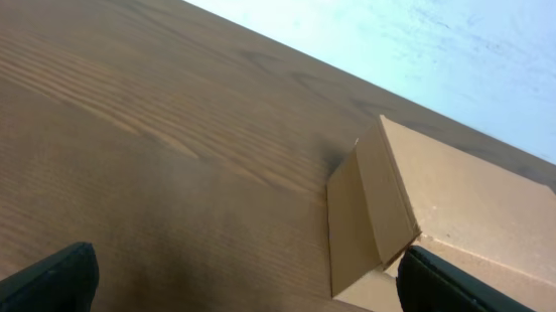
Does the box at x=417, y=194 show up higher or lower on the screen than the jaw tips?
higher
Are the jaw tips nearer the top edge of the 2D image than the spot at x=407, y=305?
yes
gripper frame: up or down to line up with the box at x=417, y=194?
down
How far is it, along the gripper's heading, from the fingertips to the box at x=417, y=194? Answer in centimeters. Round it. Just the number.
11
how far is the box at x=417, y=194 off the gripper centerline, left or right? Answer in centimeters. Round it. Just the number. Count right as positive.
+12
